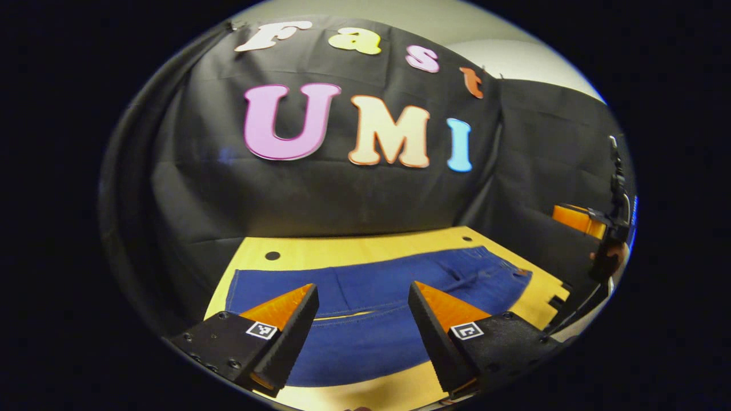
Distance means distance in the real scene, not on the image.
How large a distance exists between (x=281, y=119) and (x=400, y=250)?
621 mm

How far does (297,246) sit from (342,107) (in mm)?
527

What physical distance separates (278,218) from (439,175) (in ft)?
2.10

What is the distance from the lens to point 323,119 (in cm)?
47.8

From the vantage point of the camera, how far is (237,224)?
505 mm

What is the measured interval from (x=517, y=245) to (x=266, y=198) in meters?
1.12

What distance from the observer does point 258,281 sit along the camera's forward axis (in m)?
0.35

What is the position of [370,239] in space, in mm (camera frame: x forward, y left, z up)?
(684, -19, -134)

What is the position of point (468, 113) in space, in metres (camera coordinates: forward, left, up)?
(0.640, -0.479, 0.502)

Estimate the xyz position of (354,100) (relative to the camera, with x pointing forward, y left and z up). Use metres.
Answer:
(0.493, 0.034, 0.396)

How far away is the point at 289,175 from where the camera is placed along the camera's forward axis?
0.51m

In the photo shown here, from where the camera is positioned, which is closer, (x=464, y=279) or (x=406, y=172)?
(x=464, y=279)

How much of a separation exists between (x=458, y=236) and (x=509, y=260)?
0.941 ft

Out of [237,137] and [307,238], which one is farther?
[307,238]

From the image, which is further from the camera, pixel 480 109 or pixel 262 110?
pixel 480 109

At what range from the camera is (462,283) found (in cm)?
42.8

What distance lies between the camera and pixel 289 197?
21.19 inches

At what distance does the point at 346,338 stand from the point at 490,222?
94.2 cm

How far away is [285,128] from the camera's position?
0.45 meters

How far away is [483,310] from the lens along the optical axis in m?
0.31

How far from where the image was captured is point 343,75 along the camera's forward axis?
1.473 feet
